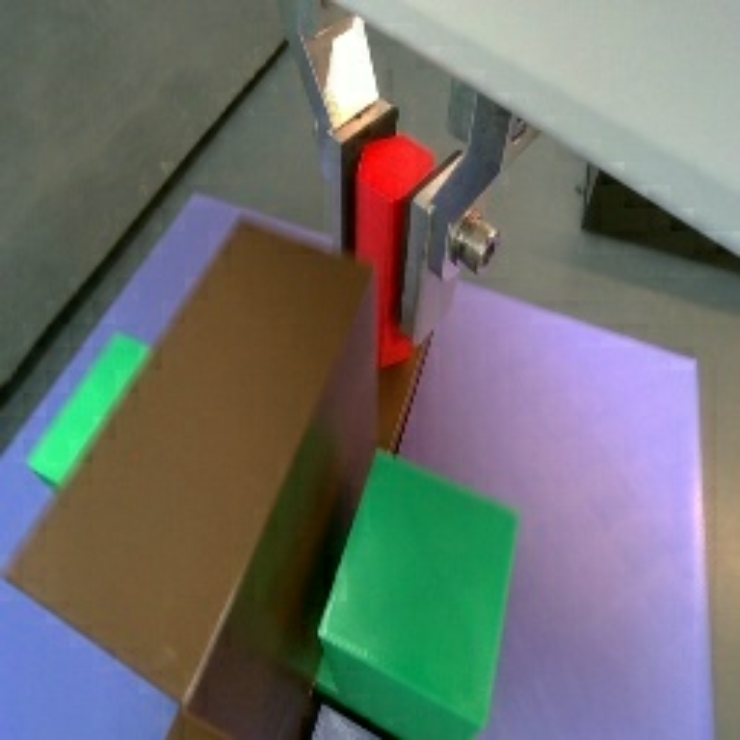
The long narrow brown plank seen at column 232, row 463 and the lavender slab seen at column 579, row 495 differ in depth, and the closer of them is the long narrow brown plank.
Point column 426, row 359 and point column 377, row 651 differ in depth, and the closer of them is point column 377, row 651.
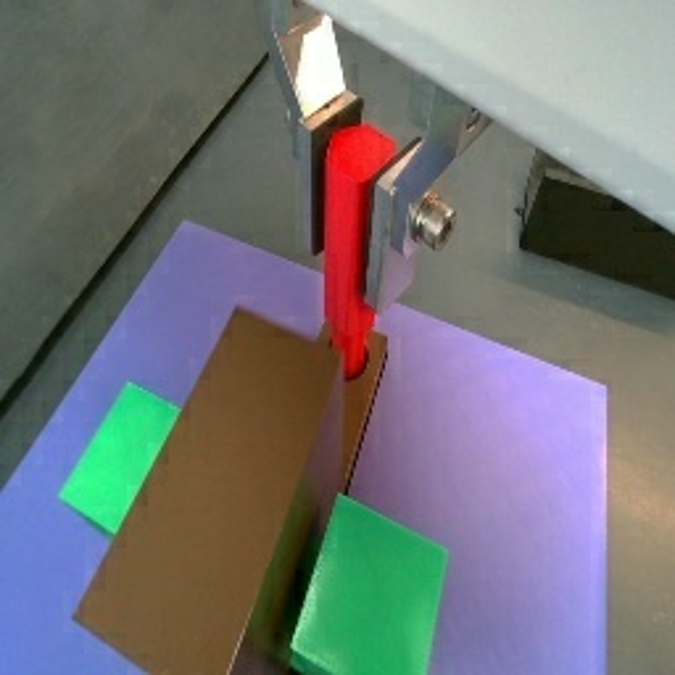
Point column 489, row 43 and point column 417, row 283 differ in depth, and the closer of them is point column 489, row 43.
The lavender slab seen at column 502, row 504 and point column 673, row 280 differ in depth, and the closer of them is the lavender slab seen at column 502, row 504.
